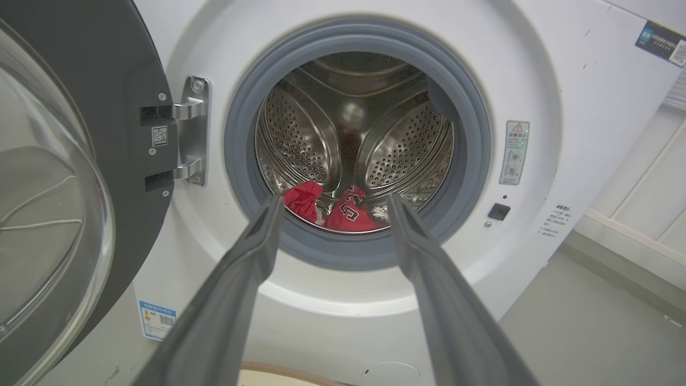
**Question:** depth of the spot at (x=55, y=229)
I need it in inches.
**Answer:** 8

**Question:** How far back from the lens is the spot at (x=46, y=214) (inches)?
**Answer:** 8

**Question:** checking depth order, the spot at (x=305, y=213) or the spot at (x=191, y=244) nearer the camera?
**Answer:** spot at (x=191, y=244)

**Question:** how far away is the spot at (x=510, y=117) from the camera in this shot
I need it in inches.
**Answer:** 12

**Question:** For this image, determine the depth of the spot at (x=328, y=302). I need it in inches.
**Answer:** 17

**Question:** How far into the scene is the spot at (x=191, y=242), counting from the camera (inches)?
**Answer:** 15

